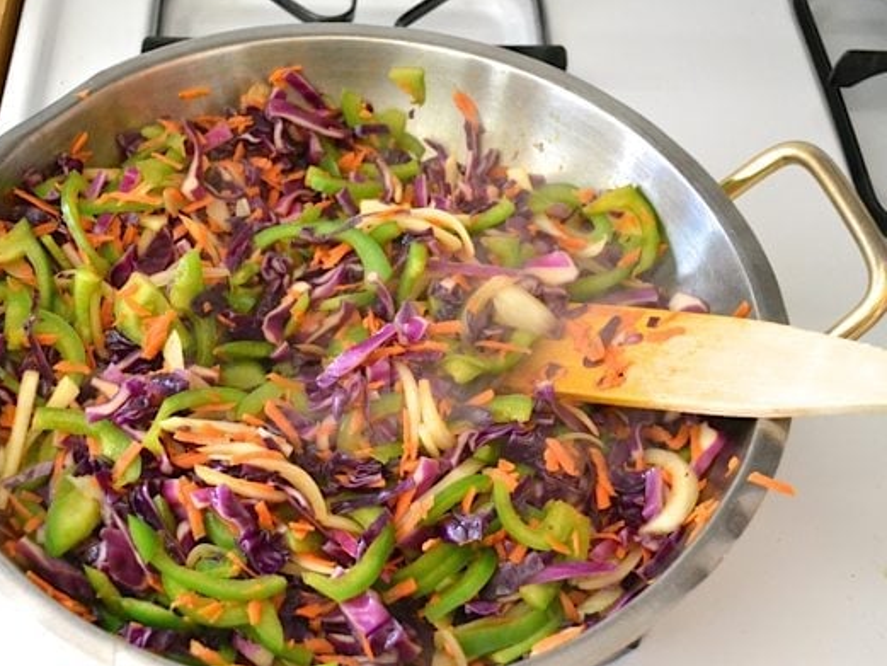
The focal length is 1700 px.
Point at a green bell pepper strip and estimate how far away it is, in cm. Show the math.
Location: (198, 578)
Opposite edges: (131, 540), (276, 595)
Apparent size = sqrt((276 - 131)^2 + (595 - 540)^2) = 155 px
True size: about 5.0 cm
Depth = focal length * true size / apparent size = 1700 * 5.0 / 155 = 54.8 cm
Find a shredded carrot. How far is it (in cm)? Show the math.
Location: (60, 597)
Opposite edges: (24, 573), (94, 619)
Apparent size = sqrt((94 - 24)^2 + (619 - 573)^2) = 84 px
True size: about 2.7 cm
Depth = focal length * true size / apparent size = 1700 * 2.7 / 84 = 54.6 cm
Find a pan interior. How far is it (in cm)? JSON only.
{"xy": [331, 60], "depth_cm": 67.2}
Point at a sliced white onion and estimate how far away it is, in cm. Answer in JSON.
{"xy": [17, 431], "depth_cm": 59.6}
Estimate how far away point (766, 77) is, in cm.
73.4
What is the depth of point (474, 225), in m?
0.651
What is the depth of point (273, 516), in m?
0.573
